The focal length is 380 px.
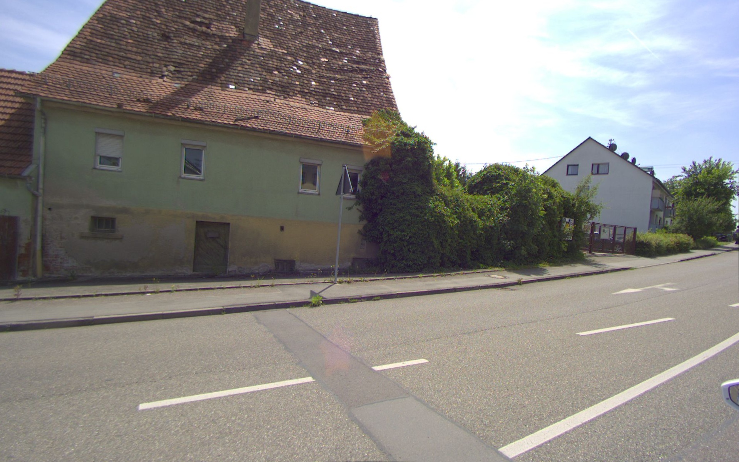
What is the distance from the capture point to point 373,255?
14596 millimetres

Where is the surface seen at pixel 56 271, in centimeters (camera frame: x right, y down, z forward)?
(-948, 108, 1136)

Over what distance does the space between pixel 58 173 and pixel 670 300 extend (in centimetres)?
1709

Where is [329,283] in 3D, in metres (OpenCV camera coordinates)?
(-1.08, 1.22, 9.62)

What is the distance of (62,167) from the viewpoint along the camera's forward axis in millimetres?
11289

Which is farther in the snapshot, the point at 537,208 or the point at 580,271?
the point at 537,208

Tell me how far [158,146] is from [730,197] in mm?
54939

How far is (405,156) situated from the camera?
13.9m

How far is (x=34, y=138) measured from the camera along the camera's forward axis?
11.1m

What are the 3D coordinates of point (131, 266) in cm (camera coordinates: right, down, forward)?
(-760, 99, 1198)

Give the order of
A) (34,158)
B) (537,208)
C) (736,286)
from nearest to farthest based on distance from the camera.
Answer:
(34,158)
(736,286)
(537,208)

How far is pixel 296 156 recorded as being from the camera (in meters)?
13.6

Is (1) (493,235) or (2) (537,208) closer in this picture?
(1) (493,235)

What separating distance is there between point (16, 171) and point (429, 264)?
1258 cm

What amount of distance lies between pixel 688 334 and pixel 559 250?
13.0 metres

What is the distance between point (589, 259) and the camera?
60.7ft

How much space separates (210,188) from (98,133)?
11.6ft

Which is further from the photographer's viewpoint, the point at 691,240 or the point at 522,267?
the point at 691,240

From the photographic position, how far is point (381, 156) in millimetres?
13901

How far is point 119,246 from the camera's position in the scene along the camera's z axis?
38.8ft

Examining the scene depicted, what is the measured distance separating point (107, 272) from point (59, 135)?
4144mm

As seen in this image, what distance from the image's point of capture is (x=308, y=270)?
540 inches

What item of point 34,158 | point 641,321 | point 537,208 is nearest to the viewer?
point 641,321
